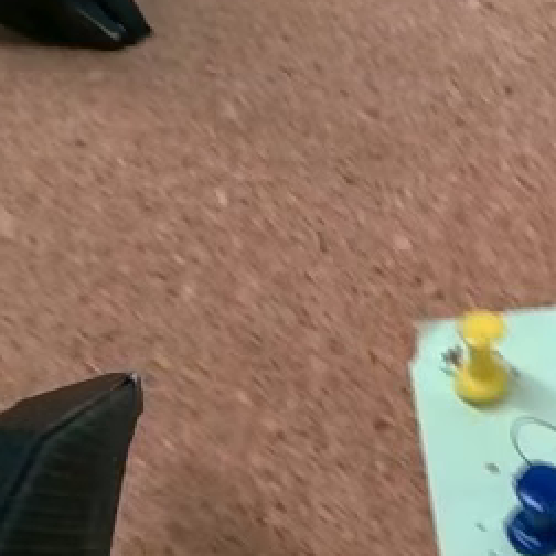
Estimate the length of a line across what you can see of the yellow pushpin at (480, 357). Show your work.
Physical size ≈ 1.5 cm
Opposite edges: (480, 309), (480, 407)
Apparent size = 407 − 309 = 98 px
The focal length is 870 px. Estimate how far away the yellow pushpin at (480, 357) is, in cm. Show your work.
Depth = focal length × physical size ÷ apparent size = 870 × 1.5 ÷ 98 = 13.3 cm
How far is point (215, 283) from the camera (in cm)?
14.7
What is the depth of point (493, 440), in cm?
12.2
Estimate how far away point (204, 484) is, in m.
0.122
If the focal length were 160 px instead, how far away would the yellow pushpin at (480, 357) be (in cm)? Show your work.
Depth = focal length × physical size ÷ apparent size = 160 × 1.5 ÷ 98 = 2.4 cm
